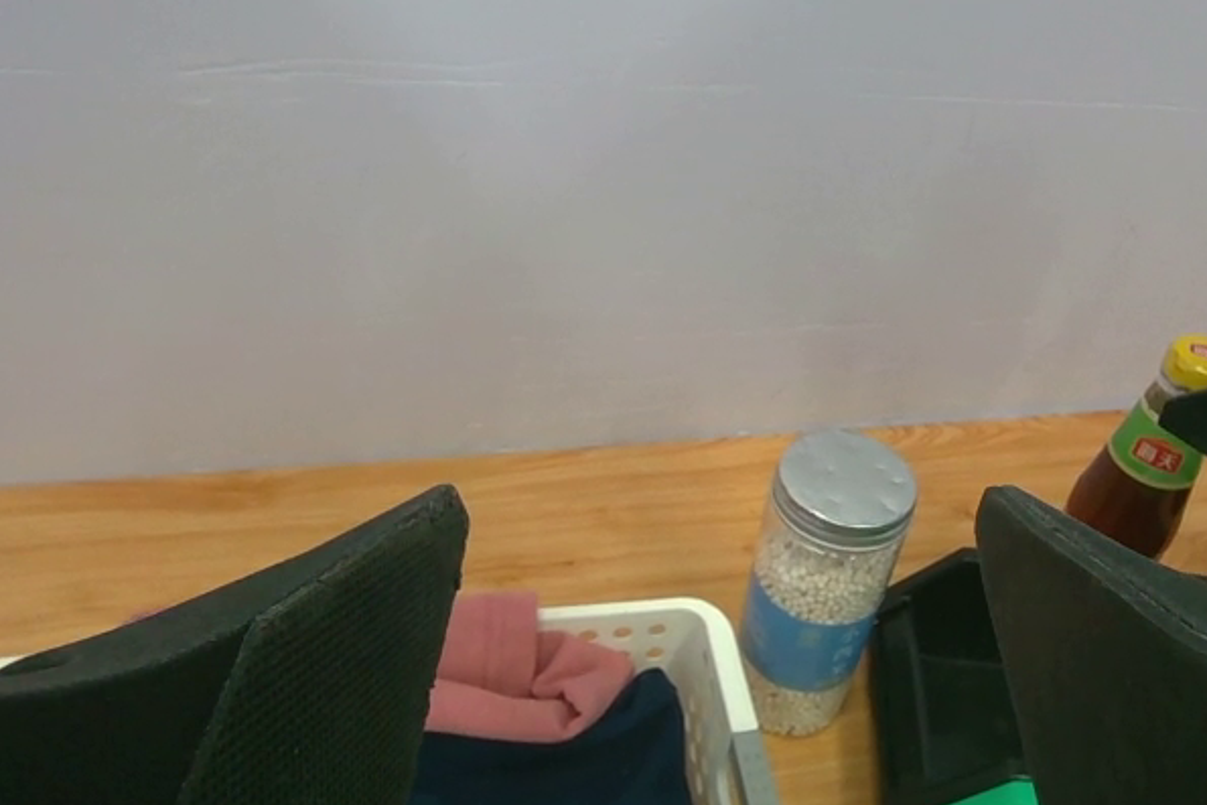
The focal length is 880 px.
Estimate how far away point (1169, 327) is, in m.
0.632
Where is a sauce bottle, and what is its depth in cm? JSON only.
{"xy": [1128, 497], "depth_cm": 41.6}
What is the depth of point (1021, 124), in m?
0.500
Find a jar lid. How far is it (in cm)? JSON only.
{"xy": [842, 479], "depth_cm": 35.2}
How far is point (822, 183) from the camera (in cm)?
49.3
